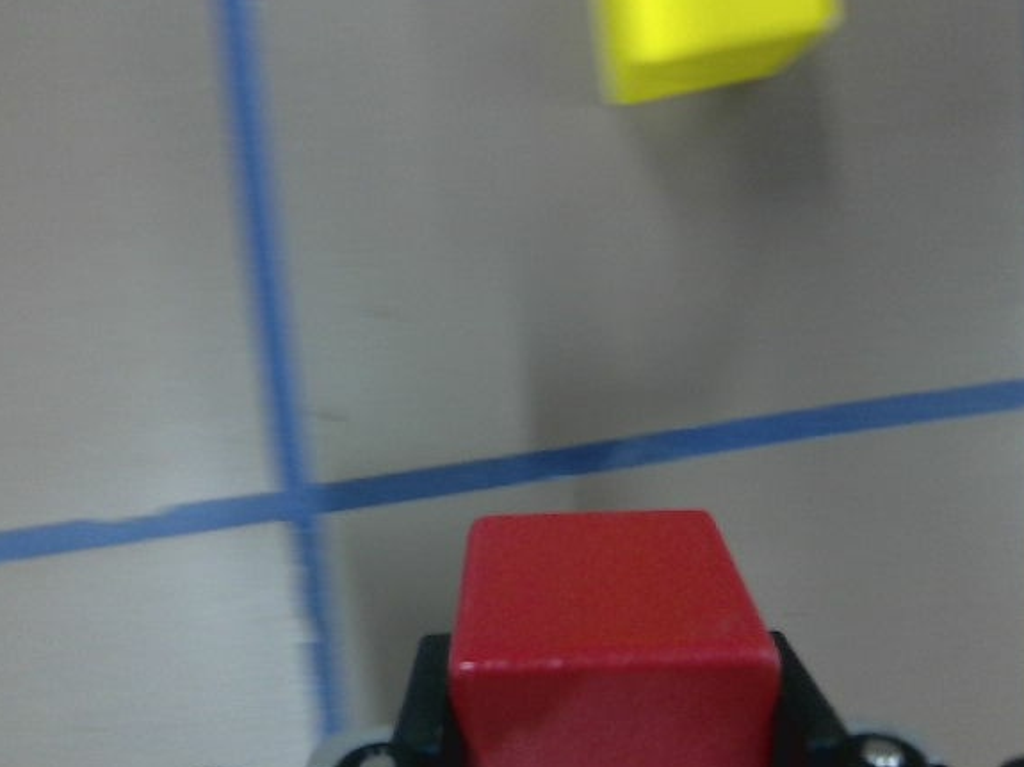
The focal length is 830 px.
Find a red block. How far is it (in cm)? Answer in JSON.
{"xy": [615, 664], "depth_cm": 12.6}
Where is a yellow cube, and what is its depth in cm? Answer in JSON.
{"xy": [691, 22], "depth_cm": 20.3}
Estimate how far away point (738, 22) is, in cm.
20.3
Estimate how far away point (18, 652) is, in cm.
26.5
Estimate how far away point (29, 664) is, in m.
0.266
